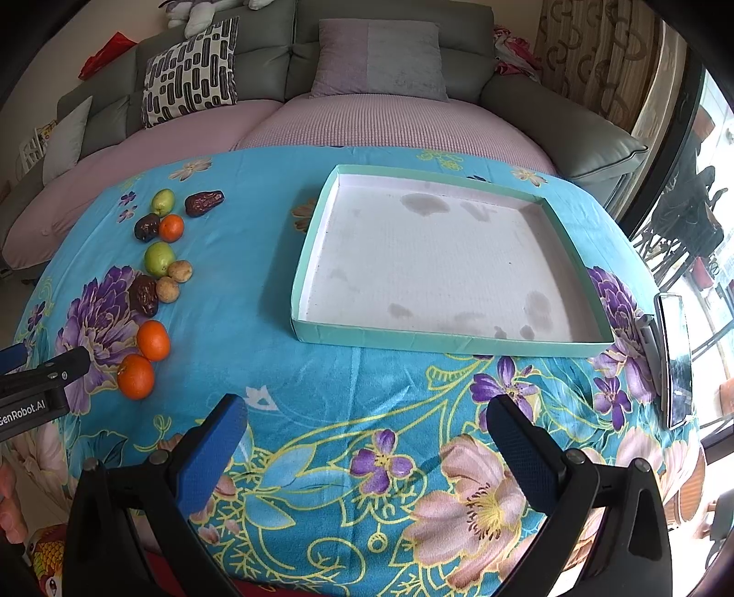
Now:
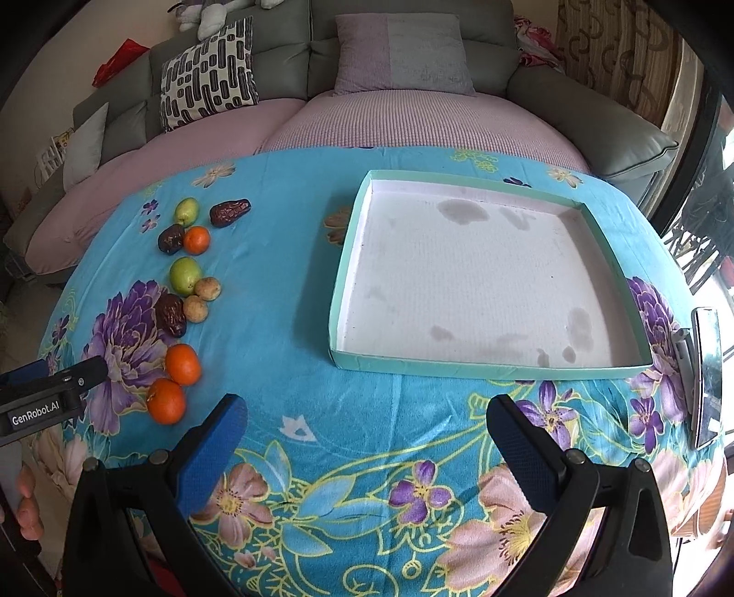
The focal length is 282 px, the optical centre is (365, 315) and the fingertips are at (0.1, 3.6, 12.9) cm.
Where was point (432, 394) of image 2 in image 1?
[391, 366]
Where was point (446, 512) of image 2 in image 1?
[408, 482]
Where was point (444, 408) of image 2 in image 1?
[402, 379]
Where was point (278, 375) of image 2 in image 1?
[244, 349]
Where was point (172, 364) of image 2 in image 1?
[143, 339]
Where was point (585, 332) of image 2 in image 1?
[543, 314]
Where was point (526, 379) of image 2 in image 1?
[484, 354]
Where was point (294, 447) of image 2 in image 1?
[257, 416]
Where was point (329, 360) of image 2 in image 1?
[292, 333]
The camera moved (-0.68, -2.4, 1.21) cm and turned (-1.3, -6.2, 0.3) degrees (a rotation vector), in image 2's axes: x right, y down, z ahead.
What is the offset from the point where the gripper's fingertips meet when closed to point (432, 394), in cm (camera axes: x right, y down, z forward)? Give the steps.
Same point in image 1: (391, 366)
Lens distortion: too large to triangulate
Depth by eye ≈ 19.6 cm
Right of the camera ≈ 4.9 cm
Down from the camera ≈ 5.7 cm
Offset = (right, down, depth) - fingertips = (4.9, 5.7, 19.6) - (0.1, 3.6, 12.9) = (4.8, 2.1, 6.7) cm
Would the fingertips close on that exact spot? no
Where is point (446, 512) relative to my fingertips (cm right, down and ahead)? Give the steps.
Same point in image 1: (408, 482)
Lens distortion: too large to triangulate
Depth by eye ≈ 14.9 cm
Right of the camera ≈ 5.4 cm
Down from the camera ≈ 13.1 cm
Offset = (right, down, depth) - fingertips = (5.4, 13.1, 14.9) - (0.1, 3.6, 12.9) = (5.3, 9.5, 2.0) cm
Would the fingertips close on that exact spot? no
